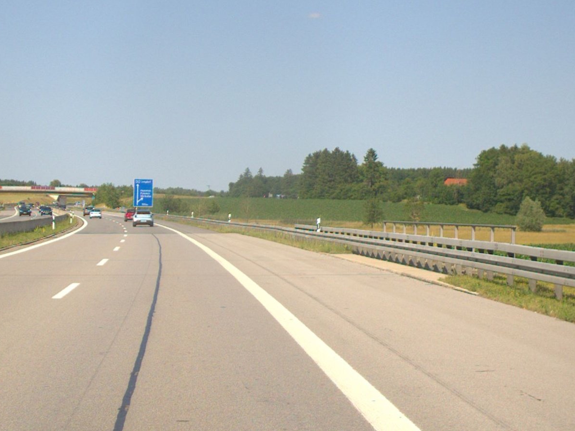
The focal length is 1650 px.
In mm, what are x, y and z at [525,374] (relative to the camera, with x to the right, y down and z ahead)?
(2215, 1469, 15499)

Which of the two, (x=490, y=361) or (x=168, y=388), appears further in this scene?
(x=490, y=361)

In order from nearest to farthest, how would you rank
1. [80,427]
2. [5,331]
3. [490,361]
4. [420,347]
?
[80,427]
[490,361]
[420,347]
[5,331]

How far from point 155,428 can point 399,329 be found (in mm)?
10064

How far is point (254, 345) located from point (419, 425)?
6550 mm

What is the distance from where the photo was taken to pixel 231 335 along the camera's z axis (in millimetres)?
19998

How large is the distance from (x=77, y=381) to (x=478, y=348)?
5.50 m

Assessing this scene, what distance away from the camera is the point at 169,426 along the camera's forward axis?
1162 centimetres

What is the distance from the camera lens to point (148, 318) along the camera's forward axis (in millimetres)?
23031

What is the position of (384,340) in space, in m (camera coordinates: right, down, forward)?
(1.12, 1.45, 19.37)

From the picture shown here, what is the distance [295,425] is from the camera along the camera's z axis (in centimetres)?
1174

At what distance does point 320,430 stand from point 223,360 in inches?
208

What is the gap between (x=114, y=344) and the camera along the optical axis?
1868 centimetres

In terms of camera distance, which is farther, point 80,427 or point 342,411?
point 342,411

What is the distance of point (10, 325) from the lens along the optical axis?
2162 cm

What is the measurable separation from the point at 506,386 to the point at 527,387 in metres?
0.18

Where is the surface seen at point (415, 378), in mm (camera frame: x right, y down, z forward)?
(1164, 1470, 15042)

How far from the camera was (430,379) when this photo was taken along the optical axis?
49.3 ft

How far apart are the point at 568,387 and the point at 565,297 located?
1295 centimetres

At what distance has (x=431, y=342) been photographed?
19182 mm

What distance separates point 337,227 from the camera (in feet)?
223

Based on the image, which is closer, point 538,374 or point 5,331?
point 538,374

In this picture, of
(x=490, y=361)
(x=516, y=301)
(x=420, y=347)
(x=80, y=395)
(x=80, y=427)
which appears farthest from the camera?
(x=516, y=301)
